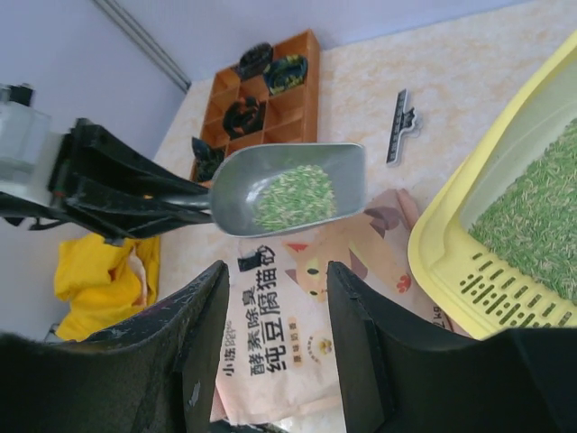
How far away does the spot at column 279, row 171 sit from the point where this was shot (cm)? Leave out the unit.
31.6
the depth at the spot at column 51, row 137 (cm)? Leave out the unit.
26.0
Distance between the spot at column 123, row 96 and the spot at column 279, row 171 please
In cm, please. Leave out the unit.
78.3
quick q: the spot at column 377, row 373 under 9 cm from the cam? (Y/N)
Y
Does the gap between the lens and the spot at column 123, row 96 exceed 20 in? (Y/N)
Y
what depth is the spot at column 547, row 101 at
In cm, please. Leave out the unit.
41.3
